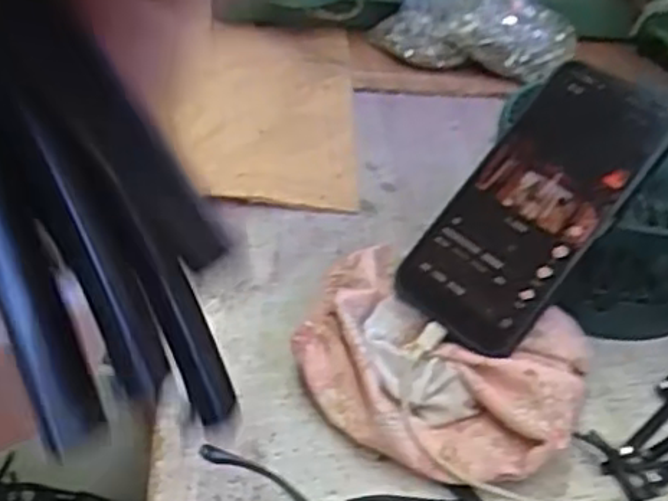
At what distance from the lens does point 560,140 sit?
462mm

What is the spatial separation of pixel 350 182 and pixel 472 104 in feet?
0.52

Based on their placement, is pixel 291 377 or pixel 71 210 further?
pixel 291 377

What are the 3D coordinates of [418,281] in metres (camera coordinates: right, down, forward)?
(0.047, 0.017, 0.474)

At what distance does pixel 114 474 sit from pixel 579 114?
2.797 feet

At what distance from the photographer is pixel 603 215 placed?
0.44 metres

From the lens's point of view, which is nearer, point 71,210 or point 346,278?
point 71,210

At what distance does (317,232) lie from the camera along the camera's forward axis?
22.09 inches

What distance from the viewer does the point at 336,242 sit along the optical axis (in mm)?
554

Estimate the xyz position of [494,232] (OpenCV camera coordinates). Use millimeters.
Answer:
(87, -10, 462)

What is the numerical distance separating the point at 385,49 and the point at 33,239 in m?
0.64

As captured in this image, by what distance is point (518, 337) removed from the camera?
1.443 feet

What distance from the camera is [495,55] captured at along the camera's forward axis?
27.66 inches

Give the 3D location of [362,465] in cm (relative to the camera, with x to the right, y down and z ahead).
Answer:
(1.4, 10.7, 42.6)

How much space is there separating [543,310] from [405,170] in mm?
200

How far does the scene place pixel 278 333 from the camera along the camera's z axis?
1.580 ft

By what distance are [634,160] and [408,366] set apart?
0.520ft

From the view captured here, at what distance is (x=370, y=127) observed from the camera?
65.8cm

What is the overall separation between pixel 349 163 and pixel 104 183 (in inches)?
20.08

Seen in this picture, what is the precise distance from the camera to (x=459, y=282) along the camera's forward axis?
1.514 feet

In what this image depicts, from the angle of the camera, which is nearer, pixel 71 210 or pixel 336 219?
pixel 71 210

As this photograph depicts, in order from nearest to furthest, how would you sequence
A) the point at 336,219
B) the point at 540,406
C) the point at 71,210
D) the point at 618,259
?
the point at 71,210 < the point at 540,406 < the point at 618,259 < the point at 336,219

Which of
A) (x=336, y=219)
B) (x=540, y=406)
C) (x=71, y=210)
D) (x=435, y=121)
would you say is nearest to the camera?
(x=71, y=210)
